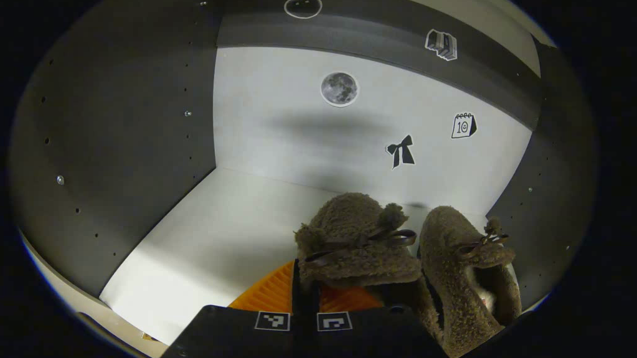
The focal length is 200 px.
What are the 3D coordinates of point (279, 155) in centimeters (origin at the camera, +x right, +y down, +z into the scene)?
(-5.5, -3.8, 27.7)

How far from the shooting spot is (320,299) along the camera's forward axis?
0.09 m

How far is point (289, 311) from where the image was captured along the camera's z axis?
78mm

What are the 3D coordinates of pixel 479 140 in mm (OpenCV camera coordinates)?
(239, -62, 219)

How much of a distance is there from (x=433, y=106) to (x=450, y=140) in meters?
0.06

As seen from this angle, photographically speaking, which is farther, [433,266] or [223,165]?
[223,165]

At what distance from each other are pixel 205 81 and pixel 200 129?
74 mm

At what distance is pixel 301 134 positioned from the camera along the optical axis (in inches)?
9.97

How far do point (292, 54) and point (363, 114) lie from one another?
11.7 cm

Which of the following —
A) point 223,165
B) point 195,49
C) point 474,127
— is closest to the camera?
point 195,49

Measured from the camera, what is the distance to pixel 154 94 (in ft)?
0.41

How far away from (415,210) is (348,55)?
0.28 meters

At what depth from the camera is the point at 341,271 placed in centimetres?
10.3

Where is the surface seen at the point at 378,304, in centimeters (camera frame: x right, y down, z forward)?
(3.2, 7.4, 8.1)

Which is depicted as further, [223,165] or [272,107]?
[223,165]

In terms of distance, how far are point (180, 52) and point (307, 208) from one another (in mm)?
272

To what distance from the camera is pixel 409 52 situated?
166 mm

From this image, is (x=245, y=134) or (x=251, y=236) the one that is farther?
(x=245, y=134)

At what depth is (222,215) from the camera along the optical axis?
226 mm

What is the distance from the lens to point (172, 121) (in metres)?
0.17

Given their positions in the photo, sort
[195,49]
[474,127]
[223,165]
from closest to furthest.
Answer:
[195,49] < [474,127] < [223,165]

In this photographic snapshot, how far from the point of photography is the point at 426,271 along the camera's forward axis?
15.6 centimetres

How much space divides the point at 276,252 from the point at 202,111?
0.22m
